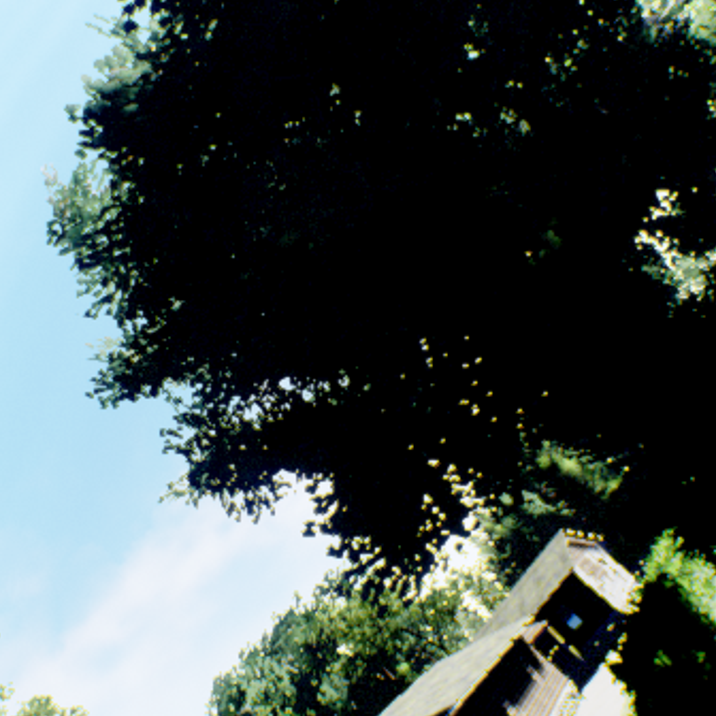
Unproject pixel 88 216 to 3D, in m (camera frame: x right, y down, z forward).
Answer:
(-9.71, -5.10, 23.33)

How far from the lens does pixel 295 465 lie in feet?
88.9

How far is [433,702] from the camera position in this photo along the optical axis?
100 feet

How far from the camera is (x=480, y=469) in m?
26.0

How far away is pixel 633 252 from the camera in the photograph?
93.7 ft

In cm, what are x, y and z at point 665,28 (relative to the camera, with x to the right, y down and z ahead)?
(1180, -1289, 2746)

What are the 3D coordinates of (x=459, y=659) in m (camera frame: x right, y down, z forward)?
(5.30, 16.44, 38.83)

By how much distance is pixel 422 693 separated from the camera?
34332 mm

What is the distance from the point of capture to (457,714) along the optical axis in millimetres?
29978

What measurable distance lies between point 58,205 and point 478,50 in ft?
58.1

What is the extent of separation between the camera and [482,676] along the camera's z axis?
3402cm

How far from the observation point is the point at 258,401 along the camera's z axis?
2502 centimetres

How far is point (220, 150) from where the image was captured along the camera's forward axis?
18006mm
